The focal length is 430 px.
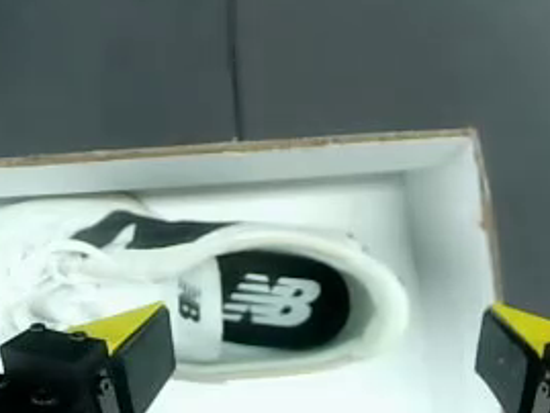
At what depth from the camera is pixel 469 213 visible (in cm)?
22.5

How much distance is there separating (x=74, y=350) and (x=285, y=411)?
9.65 inches

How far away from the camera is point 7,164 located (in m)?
0.194

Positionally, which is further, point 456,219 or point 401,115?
point 401,115

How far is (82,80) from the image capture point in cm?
30.4

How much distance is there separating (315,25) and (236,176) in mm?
159

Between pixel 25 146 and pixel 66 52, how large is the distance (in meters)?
0.082

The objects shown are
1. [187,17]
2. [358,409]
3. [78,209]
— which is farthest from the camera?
[187,17]

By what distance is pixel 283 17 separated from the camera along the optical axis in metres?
0.323

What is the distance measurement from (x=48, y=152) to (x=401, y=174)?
269 millimetres

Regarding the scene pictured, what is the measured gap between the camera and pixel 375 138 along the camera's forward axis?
0.211m

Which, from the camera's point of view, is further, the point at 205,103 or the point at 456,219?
the point at 205,103

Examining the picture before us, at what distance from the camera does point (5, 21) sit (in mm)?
302

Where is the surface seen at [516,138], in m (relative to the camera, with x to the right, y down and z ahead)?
(0.209, -0.056, 0.331)

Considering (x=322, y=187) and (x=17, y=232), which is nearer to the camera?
(x=17, y=232)

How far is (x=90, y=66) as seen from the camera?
0.306 m

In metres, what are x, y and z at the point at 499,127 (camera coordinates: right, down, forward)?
(0.192, -0.064, 0.330)

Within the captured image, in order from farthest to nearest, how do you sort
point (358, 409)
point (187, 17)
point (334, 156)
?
point (187, 17)
point (358, 409)
point (334, 156)

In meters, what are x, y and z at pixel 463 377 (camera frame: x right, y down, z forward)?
(0.115, 0.113, 0.243)

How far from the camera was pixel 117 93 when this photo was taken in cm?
30.6

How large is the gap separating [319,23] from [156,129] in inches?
6.10

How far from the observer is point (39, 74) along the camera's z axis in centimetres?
30.1

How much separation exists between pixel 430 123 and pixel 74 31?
302 mm
